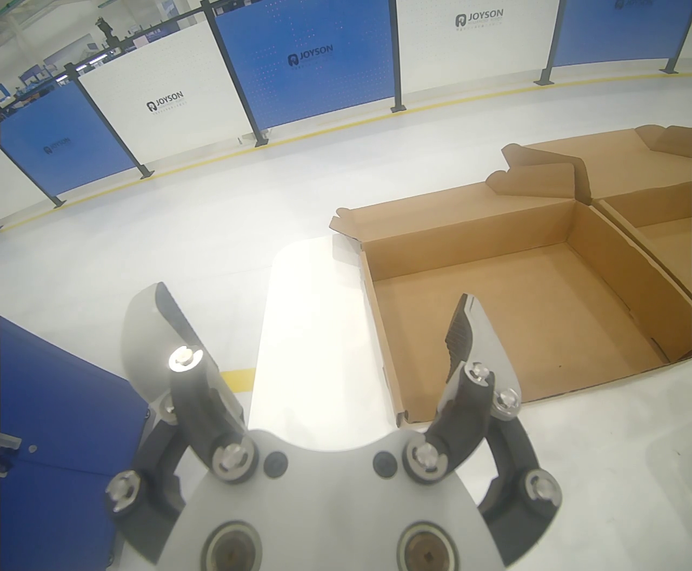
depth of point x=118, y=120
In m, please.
It's roughly 2.414 m from the lens.
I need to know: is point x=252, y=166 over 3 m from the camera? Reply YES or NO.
NO
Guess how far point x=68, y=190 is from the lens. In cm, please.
Looks like 289.2 cm.
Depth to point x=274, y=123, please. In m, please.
Maybe 2.368 m.
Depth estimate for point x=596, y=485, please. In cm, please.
Point x=596, y=485 sits about 21.3 cm away.
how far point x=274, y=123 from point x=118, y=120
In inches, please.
Roughly 61.9 in.
